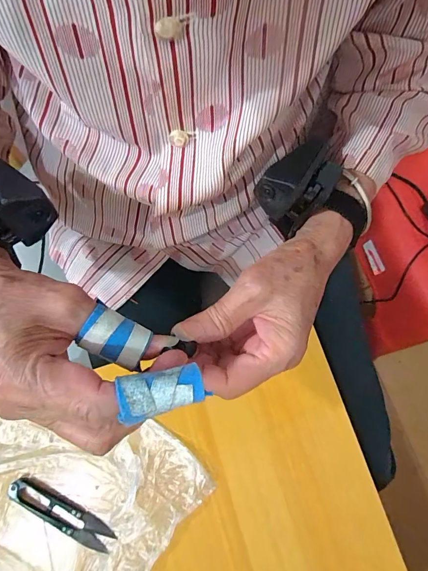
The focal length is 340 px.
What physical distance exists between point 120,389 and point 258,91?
19.6cm

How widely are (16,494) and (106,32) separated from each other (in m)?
0.363

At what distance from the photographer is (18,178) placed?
218 mm

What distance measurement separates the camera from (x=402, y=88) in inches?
10.25

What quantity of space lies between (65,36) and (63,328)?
153mm

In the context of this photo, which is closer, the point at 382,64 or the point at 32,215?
the point at 32,215

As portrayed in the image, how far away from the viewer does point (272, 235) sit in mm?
385

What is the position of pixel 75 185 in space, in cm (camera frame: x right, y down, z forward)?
(-12.9, -9.2, 31.8)

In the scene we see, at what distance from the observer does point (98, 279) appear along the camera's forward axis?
1.270ft

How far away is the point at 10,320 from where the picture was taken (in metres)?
0.163

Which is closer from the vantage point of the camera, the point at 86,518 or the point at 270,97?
the point at 270,97

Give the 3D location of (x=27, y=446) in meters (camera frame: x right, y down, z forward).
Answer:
(-0.173, 0.149, 0.313)

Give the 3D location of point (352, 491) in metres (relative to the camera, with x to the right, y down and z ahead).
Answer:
(0.127, 0.190, 0.314)

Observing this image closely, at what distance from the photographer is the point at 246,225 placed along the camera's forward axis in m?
0.364

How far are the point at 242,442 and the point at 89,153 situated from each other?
0.939 ft

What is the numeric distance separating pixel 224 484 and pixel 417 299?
46.6 centimetres

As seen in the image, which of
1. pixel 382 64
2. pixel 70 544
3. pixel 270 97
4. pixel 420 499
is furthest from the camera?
pixel 420 499

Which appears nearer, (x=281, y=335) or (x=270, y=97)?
(x=281, y=335)

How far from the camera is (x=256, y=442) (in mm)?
324

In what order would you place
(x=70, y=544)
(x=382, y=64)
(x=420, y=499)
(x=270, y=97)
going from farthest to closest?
(x=420, y=499), (x=70, y=544), (x=382, y=64), (x=270, y=97)

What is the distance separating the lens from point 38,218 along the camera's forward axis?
0.673ft

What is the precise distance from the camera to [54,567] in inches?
11.52

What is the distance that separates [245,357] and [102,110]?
18.0 cm
